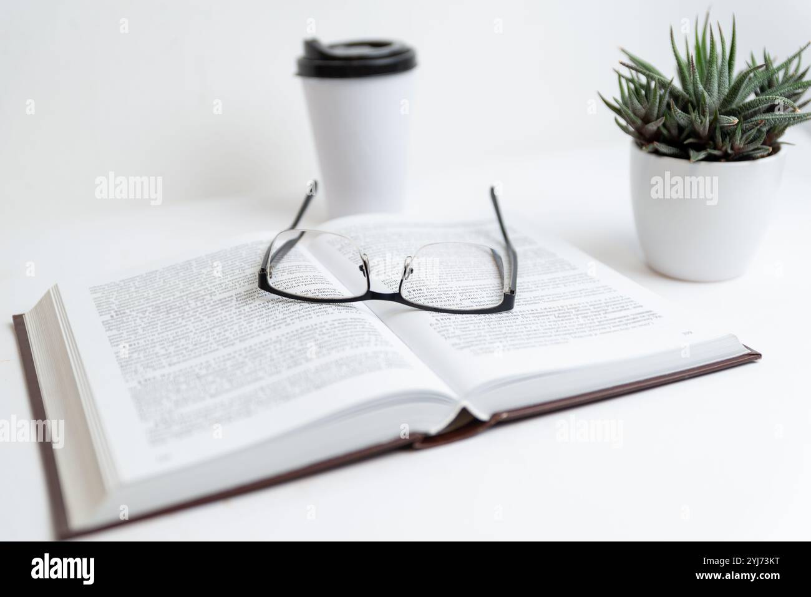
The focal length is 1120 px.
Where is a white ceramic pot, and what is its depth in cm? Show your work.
Position in the image: (702, 212)
Edges: (634, 218), (773, 204)
Apparent span = √((773 - 634)² + (218 - 204)²) = 140 px
Real span ≈ 7.7 cm
Distance from the camera = focal length × real span / apparent span = 1120 × 7.7 / 140 = 61.6 cm
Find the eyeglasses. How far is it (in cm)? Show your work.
Position in the image: (419, 276)
Edges: (264, 261), (516, 278)
Apparent span = √((516 - 264)² + (278 - 261)²) = 253 px
Real span ≈ 13.5 cm
Distance from the camera = focal length × real span / apparent span = 1120 × 13.5 / 253 = 59.8 cm
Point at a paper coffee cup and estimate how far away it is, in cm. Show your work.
Position in the image: (359, 121)
Edges: (353, 42), (367, 211)
Apparent span = √((367 - 353)² + (211 - 42)²) = 170 px
Real span ≈ 10.7 cm
Distance from the camera = focal length × real span / apparent span = 1120 × 10.7 / 170 = 70.5 cm
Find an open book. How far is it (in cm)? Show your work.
Position in the image: (321, 369)
Edges: (32, 403), (753, 352)
Apparent span = √((753 - 32)² + (403 - 352)²) = 723 px
Real span ≈ 33.3 cm
Distance from the camera = focal length × real span / apparent span = 1120 × 33.3 / 723 = 51.6 cm
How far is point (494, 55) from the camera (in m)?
0.84
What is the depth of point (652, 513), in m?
0.47
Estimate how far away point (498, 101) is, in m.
0.86
